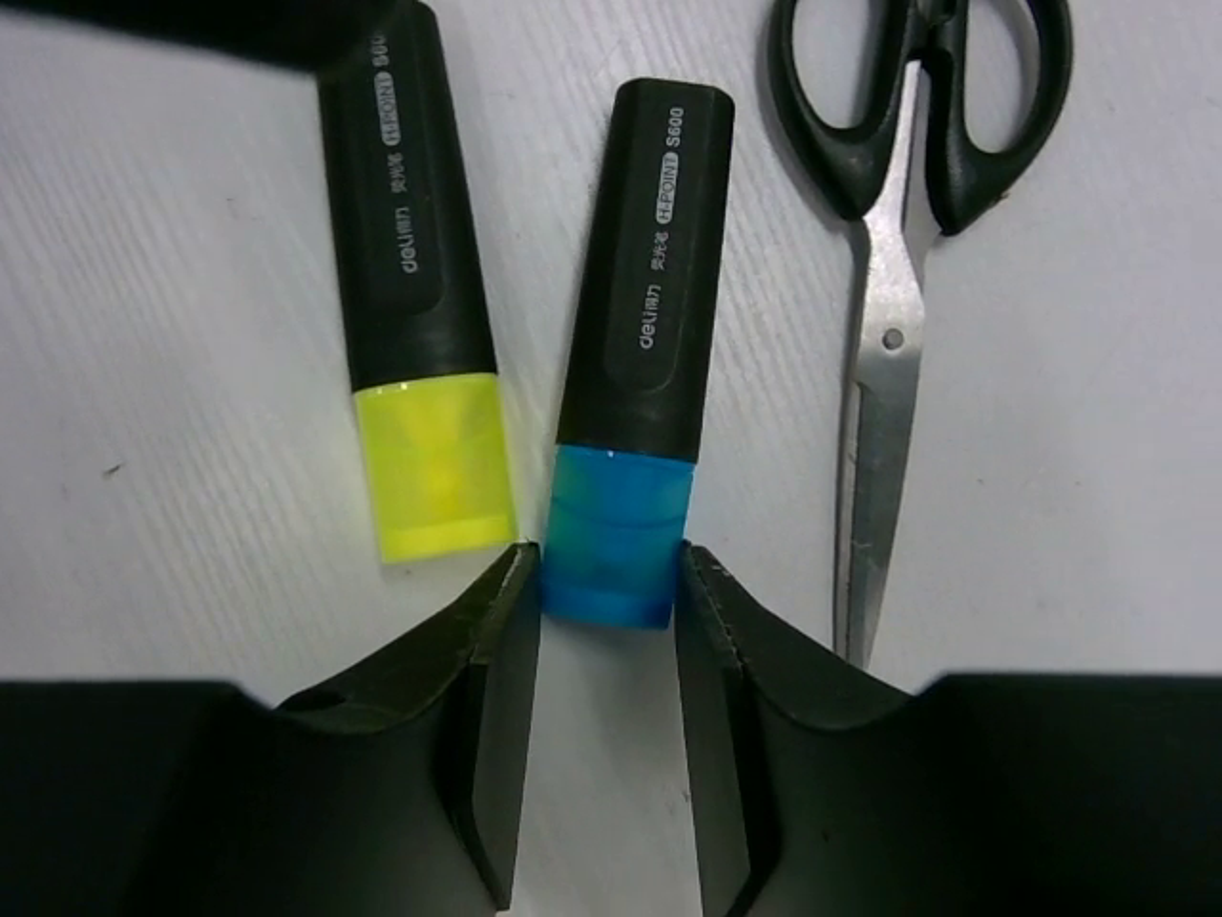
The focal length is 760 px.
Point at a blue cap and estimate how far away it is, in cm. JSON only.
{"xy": [617, 516], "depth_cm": 13.9}
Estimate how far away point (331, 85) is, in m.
0.138
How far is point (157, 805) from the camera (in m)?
0.031
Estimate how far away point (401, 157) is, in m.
0.137
